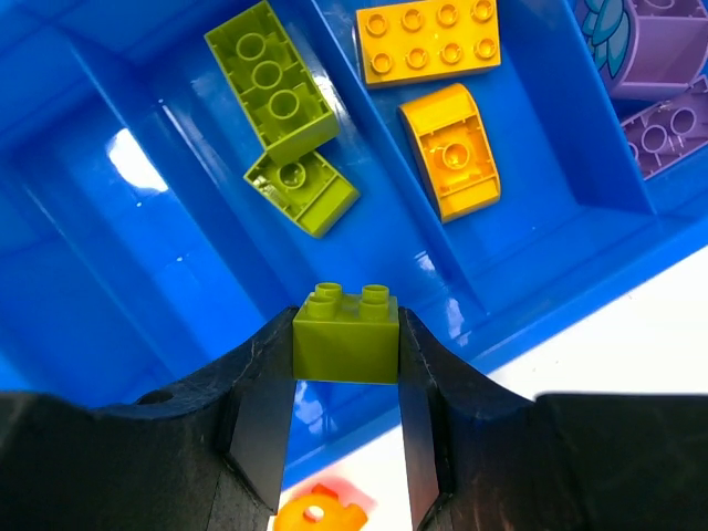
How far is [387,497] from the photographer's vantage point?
277mm

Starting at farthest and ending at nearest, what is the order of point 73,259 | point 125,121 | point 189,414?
point 73,259 → point 125,121 → point 189,414

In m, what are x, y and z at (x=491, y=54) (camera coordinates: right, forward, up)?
(0.059, 0.196, 0.095)

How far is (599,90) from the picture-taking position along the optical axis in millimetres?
172

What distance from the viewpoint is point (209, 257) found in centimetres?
23.1

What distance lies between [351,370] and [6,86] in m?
0.169

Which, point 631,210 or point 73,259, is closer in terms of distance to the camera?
point 631,210

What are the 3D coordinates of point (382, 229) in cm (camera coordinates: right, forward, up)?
(1.0, 23.4, 1.8)

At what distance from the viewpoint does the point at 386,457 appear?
0.888 ft

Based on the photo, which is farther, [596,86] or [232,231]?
[232,231]

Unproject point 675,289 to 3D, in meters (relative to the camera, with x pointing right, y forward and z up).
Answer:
(0.188, 0.259, -0.016)

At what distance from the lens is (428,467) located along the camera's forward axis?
0.077 meters

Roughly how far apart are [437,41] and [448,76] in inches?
0.70

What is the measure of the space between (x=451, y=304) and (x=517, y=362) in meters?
0.078

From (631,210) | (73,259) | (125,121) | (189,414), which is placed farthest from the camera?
(73,259)

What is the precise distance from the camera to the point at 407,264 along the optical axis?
0.238m

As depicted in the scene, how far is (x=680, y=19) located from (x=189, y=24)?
209mm

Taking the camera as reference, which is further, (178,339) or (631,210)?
(178,339)

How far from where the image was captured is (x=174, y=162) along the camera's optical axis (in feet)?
0.628

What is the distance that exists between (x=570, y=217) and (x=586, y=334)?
3.08 inches

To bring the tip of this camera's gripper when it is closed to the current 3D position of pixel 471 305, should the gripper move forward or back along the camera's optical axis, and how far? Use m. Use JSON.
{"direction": "forward", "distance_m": 0.053}

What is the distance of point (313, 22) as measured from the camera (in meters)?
0.179

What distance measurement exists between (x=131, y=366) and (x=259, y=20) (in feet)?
0.577

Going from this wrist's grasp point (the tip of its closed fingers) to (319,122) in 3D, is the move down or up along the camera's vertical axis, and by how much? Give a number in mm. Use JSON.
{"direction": "up", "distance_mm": 75}

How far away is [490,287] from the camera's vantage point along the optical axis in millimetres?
210

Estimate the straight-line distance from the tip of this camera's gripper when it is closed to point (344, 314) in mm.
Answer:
17

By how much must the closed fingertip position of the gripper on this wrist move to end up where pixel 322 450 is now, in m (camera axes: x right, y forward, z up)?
(-0.011, 0.021, -0.055)
